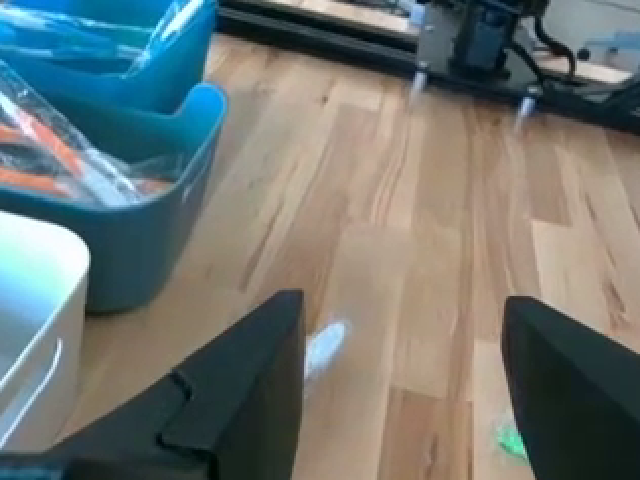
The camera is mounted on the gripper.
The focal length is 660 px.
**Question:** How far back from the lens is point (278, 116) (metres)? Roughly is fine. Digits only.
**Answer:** 0.54

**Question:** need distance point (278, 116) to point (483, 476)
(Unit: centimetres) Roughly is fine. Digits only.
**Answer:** 34

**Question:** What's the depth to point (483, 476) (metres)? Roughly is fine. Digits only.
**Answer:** 0.30

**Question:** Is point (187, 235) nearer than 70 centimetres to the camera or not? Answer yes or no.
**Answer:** Yes

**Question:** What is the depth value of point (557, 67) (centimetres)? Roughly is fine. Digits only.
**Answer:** 68

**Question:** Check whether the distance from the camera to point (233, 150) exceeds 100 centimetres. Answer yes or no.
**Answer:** No

